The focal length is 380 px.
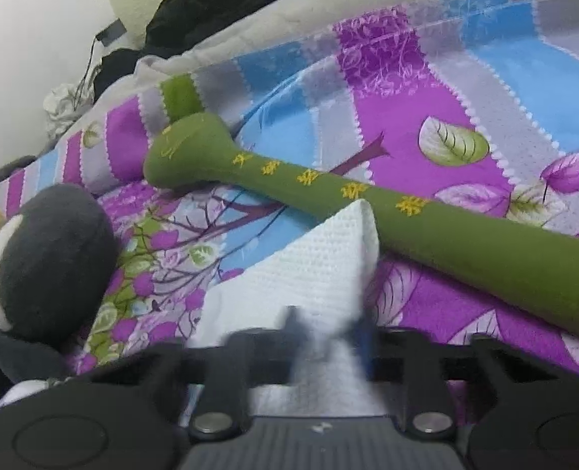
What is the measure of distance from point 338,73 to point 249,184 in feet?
0.48

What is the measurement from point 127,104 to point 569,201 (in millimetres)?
475

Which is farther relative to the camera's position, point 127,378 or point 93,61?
point 93,61

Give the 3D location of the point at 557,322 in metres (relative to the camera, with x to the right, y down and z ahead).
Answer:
(0.102, 0.035, 0.114)

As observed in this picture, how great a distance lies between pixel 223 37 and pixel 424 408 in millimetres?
530

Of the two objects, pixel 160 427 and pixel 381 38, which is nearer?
pixel 160 427

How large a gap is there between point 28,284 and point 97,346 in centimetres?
6.8

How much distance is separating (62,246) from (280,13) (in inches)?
13.24

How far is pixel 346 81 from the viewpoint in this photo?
323 millimetres

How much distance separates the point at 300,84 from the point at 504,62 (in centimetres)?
18.5

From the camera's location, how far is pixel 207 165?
0.31 m

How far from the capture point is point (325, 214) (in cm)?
20.7

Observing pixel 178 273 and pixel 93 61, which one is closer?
pixel 178 273

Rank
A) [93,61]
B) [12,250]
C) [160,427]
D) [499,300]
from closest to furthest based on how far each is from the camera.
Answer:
[160,427] → [499,300] → [12,250] → [93,61]

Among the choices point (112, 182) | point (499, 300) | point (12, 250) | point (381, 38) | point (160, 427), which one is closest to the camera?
point (160, 427)

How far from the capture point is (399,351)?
8.7 cm

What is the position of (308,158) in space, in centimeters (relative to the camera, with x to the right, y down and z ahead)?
(1.4, -5.6, 27.2)

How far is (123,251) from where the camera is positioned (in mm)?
295

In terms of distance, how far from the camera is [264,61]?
1.228 feet

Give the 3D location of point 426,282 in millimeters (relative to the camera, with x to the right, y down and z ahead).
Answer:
(61, 22, 160)

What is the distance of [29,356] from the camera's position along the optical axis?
219 mm

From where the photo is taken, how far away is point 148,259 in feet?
0.91

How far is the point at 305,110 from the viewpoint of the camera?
12.94 inches
